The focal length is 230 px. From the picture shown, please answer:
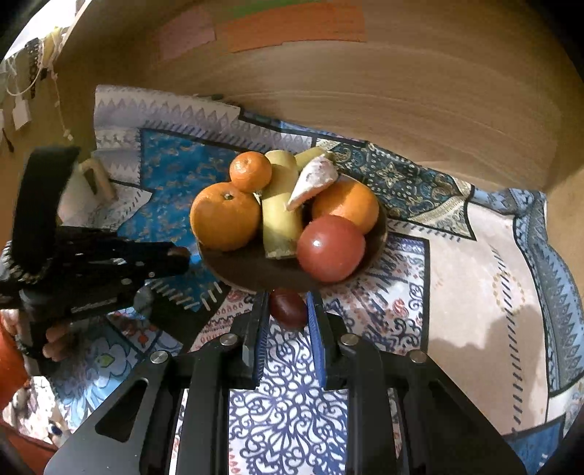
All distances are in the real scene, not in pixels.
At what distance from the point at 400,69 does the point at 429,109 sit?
64mm

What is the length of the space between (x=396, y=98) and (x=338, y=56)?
9.4 cm

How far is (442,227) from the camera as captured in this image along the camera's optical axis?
223mm

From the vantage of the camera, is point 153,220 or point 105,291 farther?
point 153,220

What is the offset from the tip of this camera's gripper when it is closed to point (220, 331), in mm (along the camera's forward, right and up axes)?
(31, -51, -33)

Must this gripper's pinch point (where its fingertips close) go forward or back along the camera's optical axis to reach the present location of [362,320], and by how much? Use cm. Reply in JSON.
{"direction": "forward", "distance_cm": 2.6}

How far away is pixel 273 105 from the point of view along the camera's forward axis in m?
0.308

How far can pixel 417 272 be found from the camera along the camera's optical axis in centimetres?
18.0

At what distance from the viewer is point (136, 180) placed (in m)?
0.312

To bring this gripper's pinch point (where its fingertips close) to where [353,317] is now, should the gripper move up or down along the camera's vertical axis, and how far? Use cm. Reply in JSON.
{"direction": "down", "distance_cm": 1.9}

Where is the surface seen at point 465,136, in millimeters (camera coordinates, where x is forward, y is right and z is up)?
(204, 239, 141)

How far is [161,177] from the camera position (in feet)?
1.037

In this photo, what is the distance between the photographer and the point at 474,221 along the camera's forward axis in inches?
8.85

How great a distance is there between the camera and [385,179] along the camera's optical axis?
28.6cm

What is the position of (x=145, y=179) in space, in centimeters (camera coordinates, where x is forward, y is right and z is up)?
(31.4, -23.5, 10.5)

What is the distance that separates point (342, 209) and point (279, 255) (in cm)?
6.2

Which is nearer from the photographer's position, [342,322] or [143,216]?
[342,322]

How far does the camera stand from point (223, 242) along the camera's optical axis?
0.189m

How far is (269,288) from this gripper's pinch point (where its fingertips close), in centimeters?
4.3

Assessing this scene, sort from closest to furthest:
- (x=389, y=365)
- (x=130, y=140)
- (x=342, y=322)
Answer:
(x=389, y=365)
(x=342, y=322)
(x=130, y=140)

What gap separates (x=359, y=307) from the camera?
0.163m

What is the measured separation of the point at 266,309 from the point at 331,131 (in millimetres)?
284

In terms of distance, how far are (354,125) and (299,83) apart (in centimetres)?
10.1

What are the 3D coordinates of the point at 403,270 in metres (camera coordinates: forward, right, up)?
(0.183, 0.106, -0.025)

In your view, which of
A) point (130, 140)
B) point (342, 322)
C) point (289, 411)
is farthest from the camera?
point (130, 140)

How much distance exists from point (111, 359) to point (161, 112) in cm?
29.2

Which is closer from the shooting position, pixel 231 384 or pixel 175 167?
pixel 231 384
